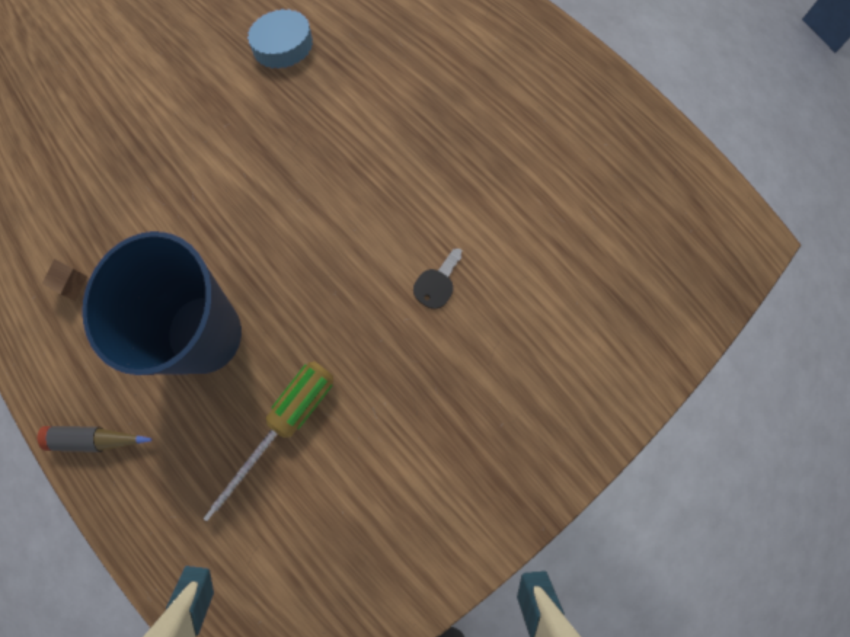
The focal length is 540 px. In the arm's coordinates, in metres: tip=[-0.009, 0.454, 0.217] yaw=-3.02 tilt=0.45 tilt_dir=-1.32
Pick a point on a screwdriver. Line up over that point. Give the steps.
Screwdriver: at (284, 419)
Spot straight below the gripper: (384, 510)
Error right in the picture ~ -0.062 m
Error up in the picture ~ 0.058 m
Picture right, in the arm's axes = (cos(yaw), sin(yaw)) = (cos(-3.02), sin(-3.02)) = (-0.993, -0.121)
Picture up, in the arm's axes = (-sin(yaw), cos(yaw)) = (0.121, -0.993)
Move = error right * picture right + error up * picture up = -0.062 * (-0.993, -0.121) + 0.058 * (0.121, -0.993) = (0.069, -0.050) m
Target = tip + move = (-0.009, 0.454) + (0.069, -0.050) = (0.060, 0.404) m
Distance to move = sqrt(0.069**2 + (-0.050)**2) = 0.085 m
Lined up to begin with (within 0.02 m)? 0.085 >= 0.02, so no
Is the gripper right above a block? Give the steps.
Block: at (64, 279)
Spot straight below the gripper: (384, 510)
Error right in the picture ~ -0.238 m
Error up in the picture ~ 0.152 m
Picture right, in the arm's axes = (cos(yaw), sin(yaw)) = (cos(-3.02), sin(-3.02)) = (-0.993, -0.121)
Picture up, in the arm's axes = (-sin(yaw), cos(yaw)) = (0.121, -0.993)
Move = error right * picture right + error up * picture up = -0.238 * (-0.993, -0.121) + 0.152 * (0.121, -0.993) = (0.255, -0.122) m
Target = tip + move = (-0.009, 0.454) + (0.255, -0.122) = (0.246, 0.332) m
Distance to move = sqrt(0.255**2 + (-0.122)**2) = 0.283 m
Lined up (within 0.02 m)? 0.283 >= 0.02, so no
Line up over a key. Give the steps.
Key: at (437, 282)
Spot straight below the gripper: (384, 510)
Error right in the picture ~ 0.033 m
Error up in the picture ~ 0.150 m
Picture right, in the arm's axes = (cos(yaw), sin(yaw)) = (cos(-3.02), sin(-3.02)) = (-0.993, -0.121)
Picture up, in the arm's axes = (-sin(yaw), cos(yaw)) = (0.121, -0.993)
Move = error right * picture right + error up * picture up = 0.033 * (-0.993, -0.121) + 0.150 * (0.121, -0.993) = (-0.015, -0.153) m
Target = tip + move = (-0.009, 0.454) + (-0.015, -0.153) = (-0.024, 0.301) m
Distance to move = sqrt((-0.015)**2 + (-0.153)**2) = 0.154 m
Lined up to begin with (within 0.02 m)? 0.154 >= 0.02, so no
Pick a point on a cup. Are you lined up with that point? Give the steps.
Cup: at (159, 309)
Spot straight below the gripper: (384, 510)
Error right in the picture ~ -0.152 m
Error up in the picture ~ 0.128 m
Picture right, in the arm's axes = (cos(yaw), sin(yaw)) = (cos(-3.02), sin(-3.02)) = (-0.993, -0.121)
Picture up, in the arm's axes = (-sin(yaw), cos(yaw)) = (0.121, -0.993)
Move = error right * picture right + error up * picture up = -0.152 * (-0.993, -0.121) + 0.128 * (0.121, -0.993) = (0.166, -0.109) m
Target = tip + move = (-0.009, 0.454) + (0.166, -0.109) = (0.157, 0.345) m
Distance to move = sqrt(0.166**2 + (-0.109)**2) = 0.199 m
Lined up (within 0.02 m)? 0.199 >= 0.02, so no
